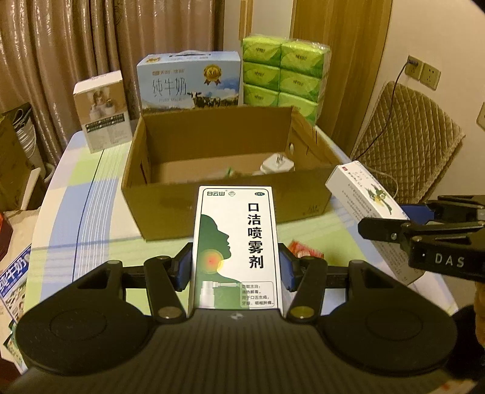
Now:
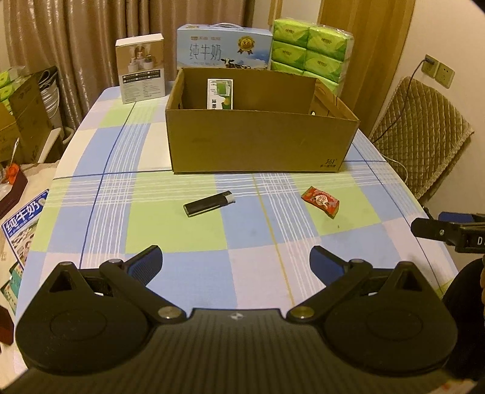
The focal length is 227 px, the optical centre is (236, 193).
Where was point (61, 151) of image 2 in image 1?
[43, 191]
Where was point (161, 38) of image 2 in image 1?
[120, 78]
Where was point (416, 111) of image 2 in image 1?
[402, 118]
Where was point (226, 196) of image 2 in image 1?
hidden
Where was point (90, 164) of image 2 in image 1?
[63, 232]
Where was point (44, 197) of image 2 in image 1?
[29, 253]
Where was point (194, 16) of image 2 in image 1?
[163, 35]
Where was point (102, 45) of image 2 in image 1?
[72, 76]
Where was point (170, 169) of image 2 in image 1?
[140, 237]
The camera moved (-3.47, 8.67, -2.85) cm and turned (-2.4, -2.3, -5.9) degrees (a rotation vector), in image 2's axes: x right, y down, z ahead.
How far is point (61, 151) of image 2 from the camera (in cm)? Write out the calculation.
Same point in image 1: (43, 191)
Lens distortion: too large to triangulate
Depth ≈ 110.9 cm
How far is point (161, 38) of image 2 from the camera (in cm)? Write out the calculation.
Same point in image 1: (120, 78)
Lens distortion: too large to triangulate
Depth ≈ 47.3 cm
